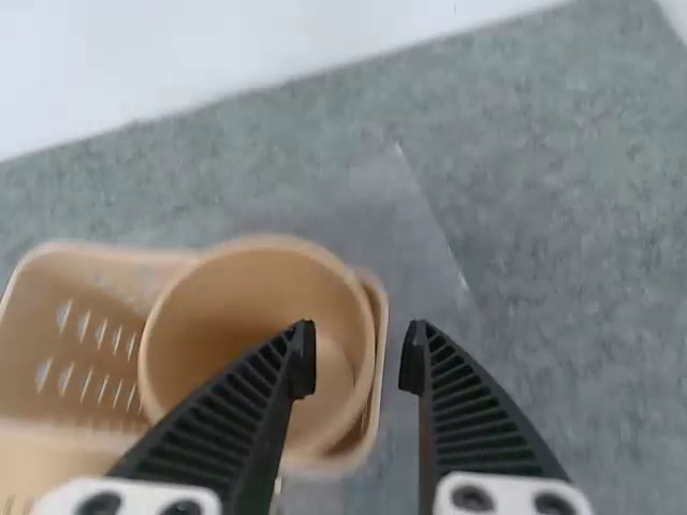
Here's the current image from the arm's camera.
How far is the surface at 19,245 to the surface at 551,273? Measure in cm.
41.7cm
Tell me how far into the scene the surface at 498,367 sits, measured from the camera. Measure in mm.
330mm
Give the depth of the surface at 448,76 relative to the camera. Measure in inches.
17.0in
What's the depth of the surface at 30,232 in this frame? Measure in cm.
40.5cm
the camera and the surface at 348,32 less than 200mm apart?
no
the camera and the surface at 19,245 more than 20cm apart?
yes
